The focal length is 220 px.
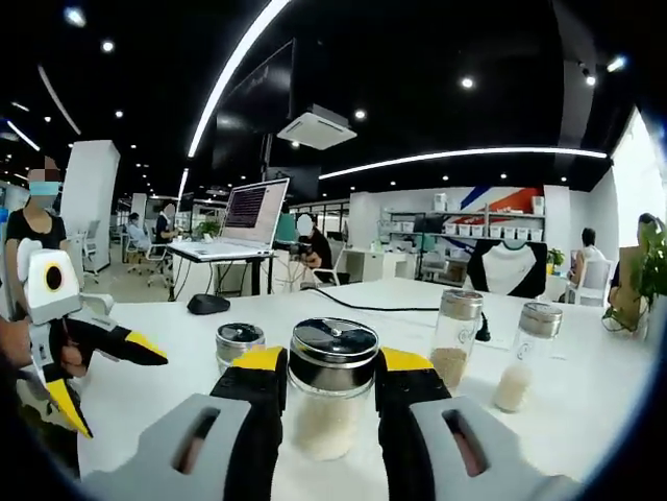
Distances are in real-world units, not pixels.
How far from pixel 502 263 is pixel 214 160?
1471 millimetres

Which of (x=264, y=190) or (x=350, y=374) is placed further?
(x=264, y=190)

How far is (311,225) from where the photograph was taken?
2519mm

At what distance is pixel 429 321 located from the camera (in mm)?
458

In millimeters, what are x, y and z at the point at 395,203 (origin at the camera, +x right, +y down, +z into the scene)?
(1680, -1240, 5516)

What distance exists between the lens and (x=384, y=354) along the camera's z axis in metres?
0.094

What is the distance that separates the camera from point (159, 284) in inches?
108.58

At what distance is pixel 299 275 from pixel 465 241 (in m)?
3.936

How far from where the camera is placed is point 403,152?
13.538 ft

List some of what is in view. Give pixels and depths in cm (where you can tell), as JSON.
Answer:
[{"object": "glass seasoning bottle", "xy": [331, 402]}, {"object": "laptop", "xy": [250, 214], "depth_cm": 74.0}, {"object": "mouse", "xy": [210, 305], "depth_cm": 39.7}, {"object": "short bottle", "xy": [238, 343], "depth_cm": 14.9}, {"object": "brown-spice bottle", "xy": [454, 333], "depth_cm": 20.6}]

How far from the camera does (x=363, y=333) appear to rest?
0.109 m

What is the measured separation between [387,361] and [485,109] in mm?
3604

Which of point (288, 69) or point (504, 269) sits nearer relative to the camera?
point (288, 69)

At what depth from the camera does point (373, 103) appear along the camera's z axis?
2730mm

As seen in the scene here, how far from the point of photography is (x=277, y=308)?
49.9 centimetres

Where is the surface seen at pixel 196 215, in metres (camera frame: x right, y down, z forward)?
(-4.089, -1.056, 5.731)

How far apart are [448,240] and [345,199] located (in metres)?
2.932

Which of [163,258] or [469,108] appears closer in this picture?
[469,108]
